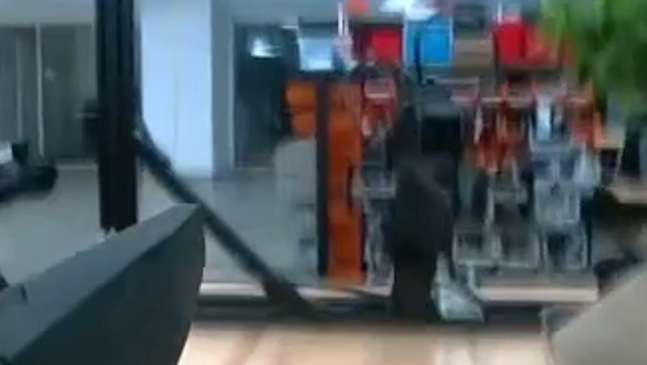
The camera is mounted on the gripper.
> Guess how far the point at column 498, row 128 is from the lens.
2.41 m
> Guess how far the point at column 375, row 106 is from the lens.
2.86 m
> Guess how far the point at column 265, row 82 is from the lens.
5.03 m
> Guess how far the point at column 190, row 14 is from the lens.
5.07 m
